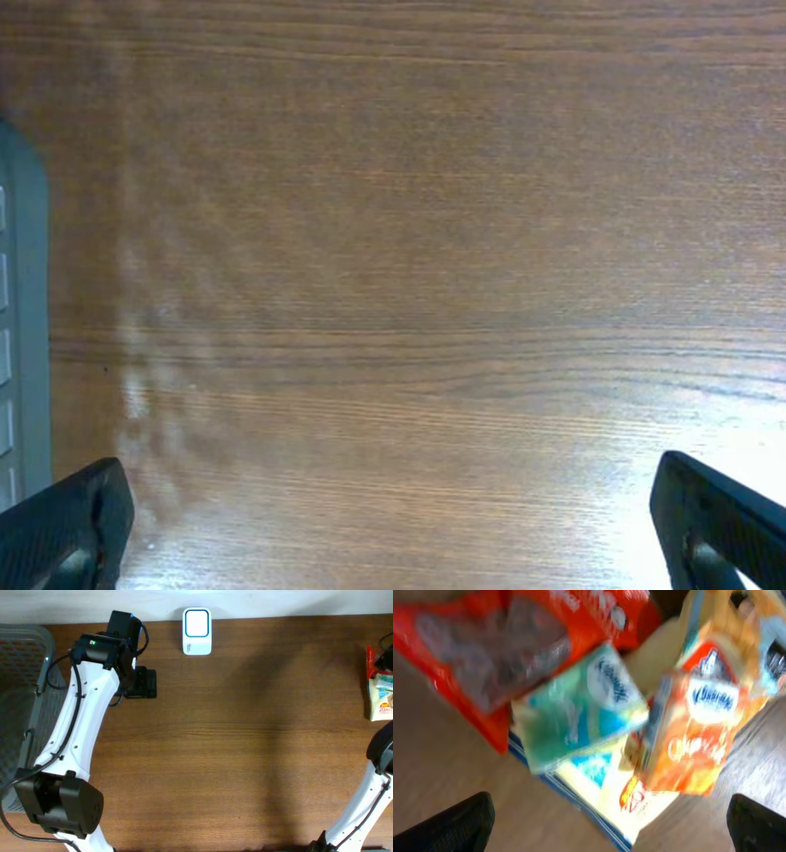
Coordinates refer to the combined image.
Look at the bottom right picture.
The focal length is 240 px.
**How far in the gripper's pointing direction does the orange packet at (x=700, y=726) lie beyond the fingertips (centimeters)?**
5.6cm

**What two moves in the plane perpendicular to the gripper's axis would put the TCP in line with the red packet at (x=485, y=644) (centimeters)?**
left: 7.2cm, up: 5.2cm

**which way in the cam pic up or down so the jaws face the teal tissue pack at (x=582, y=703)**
up

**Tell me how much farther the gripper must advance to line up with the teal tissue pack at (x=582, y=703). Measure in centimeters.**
6.0cm

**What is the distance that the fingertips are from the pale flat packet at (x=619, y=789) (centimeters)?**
8.3cm

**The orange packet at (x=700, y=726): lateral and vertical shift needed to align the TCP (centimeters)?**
right: 5.4cm, up: 0.7cm

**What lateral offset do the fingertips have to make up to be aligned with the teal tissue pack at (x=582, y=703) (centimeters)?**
left: 1.6cm

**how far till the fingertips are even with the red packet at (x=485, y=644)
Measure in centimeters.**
7.0cm

